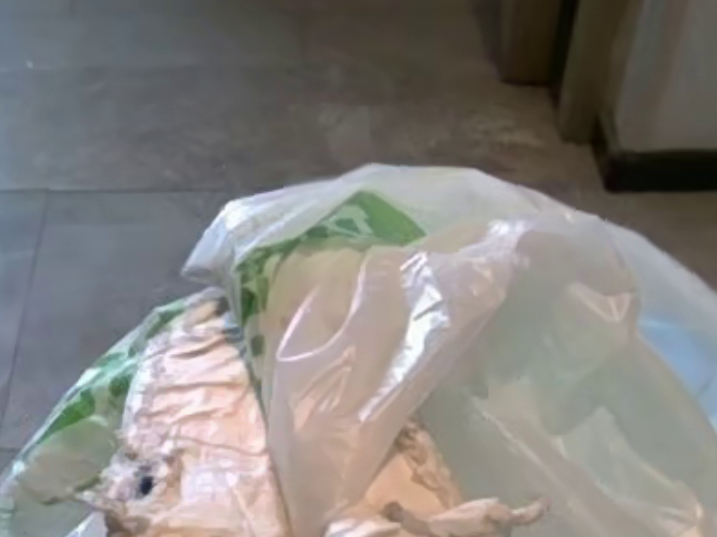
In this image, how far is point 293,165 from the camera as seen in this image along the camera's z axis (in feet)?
4.335

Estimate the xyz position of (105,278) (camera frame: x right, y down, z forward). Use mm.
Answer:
(-255, 10, 1169)

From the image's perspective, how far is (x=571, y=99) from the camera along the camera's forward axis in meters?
1.359

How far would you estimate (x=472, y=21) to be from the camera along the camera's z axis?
158.7 cm

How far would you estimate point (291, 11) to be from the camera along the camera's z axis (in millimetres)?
1584

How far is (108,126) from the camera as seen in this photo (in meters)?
1.368

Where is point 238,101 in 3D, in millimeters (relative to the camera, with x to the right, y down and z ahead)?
(-146, -194, 1419)

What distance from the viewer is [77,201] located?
1.262m

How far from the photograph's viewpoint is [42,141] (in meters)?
1.344

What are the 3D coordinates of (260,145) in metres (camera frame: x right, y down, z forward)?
(-0.115, -0.136, 1.353)

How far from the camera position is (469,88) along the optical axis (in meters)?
1.461

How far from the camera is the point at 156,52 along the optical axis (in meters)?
1.501
